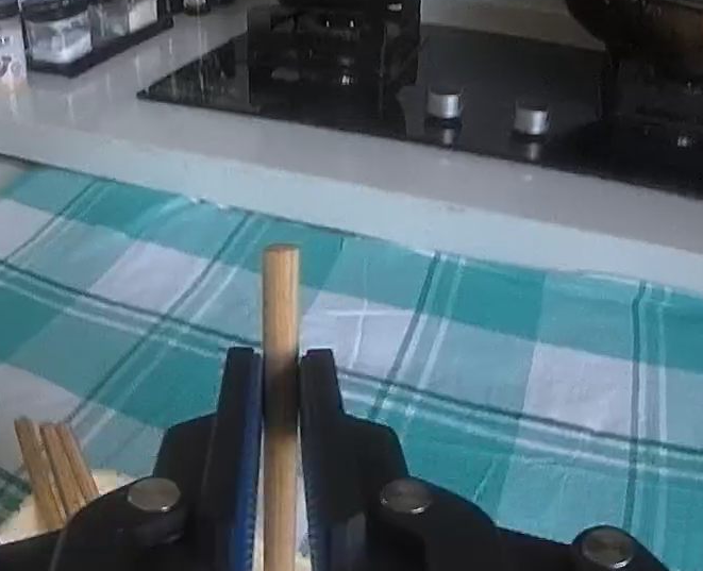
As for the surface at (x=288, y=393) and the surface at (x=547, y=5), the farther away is the surface at (x=547, y=5).
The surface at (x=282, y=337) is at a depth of 128 millimetres.
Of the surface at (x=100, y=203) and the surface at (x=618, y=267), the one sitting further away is the surface at (x=100, y=203).
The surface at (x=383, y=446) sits 98 millimetres from the camera.
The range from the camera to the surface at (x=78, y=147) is 614 millimetres.
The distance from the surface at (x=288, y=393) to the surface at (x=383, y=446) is 29 millimetres.
